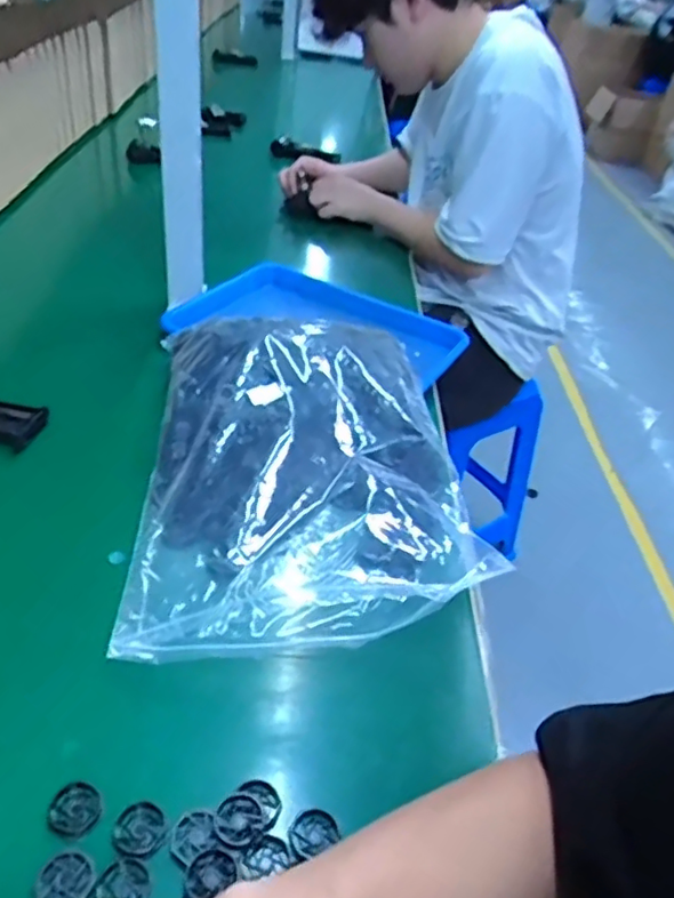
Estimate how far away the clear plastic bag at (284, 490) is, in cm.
65.3
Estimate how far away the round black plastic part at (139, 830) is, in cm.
41.5
